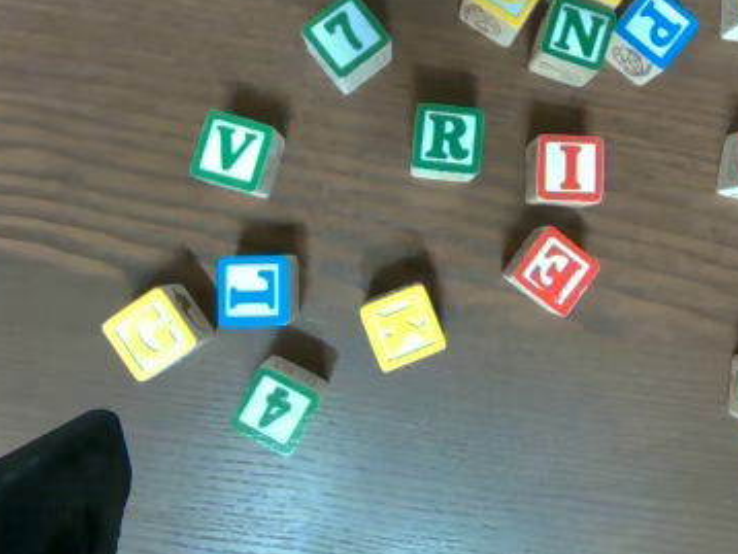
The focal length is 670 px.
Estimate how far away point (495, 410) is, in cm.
32.1
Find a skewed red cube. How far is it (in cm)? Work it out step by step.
Location: (553, 272)
Endpoints: (522, 247), (582, 294)
Apparent size = √((582 − 522)² + (294 − 247)²) = 76 px
Real size ≈ 3.4 cm
Depth = focal length × real size ÷ apparent size = 670 × 3.4 ÷ 76 = 30.0 cm
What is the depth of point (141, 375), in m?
0.283
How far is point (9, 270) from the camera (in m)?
0.310
